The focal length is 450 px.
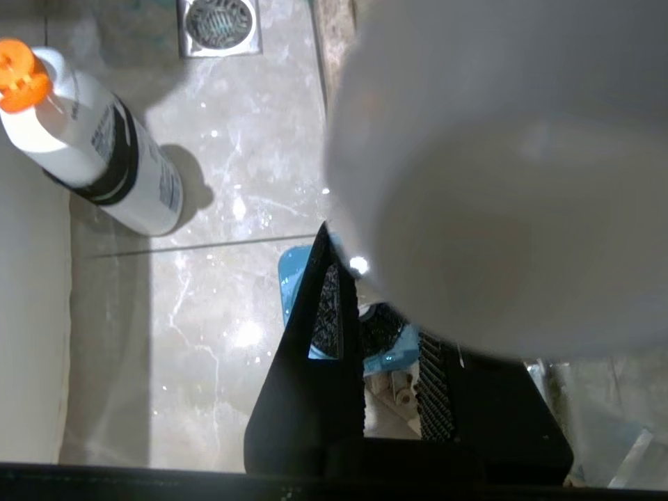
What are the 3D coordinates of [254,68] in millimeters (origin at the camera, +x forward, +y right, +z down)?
(560, -99, -227)

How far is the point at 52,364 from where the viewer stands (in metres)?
0.461

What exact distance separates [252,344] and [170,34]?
39.5cm

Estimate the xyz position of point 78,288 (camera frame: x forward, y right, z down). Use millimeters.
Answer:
(502, -283, 42)

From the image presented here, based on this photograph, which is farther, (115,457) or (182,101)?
(182,101)

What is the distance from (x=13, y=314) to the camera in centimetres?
41.3

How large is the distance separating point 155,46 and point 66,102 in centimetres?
31.8

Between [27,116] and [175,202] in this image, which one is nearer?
[27,116]

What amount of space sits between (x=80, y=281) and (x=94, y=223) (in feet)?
0.219

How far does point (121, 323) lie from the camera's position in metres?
0.498

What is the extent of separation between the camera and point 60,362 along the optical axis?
1.554 ft

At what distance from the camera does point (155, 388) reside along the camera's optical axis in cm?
48.9

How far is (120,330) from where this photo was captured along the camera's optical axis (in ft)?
1.629

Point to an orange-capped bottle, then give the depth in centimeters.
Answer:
[85,153], 31.4 centimeters

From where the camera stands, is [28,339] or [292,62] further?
[292,62]

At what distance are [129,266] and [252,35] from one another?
1.056 feet

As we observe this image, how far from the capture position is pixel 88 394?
0.483 meters

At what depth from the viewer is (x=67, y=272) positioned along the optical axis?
0.497 metres
